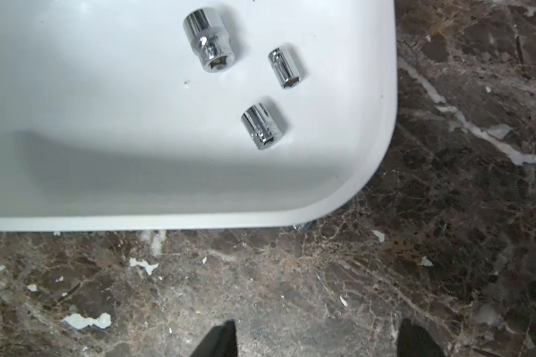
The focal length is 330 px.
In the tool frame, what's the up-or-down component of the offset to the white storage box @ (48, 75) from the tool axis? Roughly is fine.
Jog 3cm up.

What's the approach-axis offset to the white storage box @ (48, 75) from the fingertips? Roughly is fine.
Roughly 16cm.

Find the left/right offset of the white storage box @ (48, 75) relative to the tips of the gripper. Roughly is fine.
About 18cm left, I think.

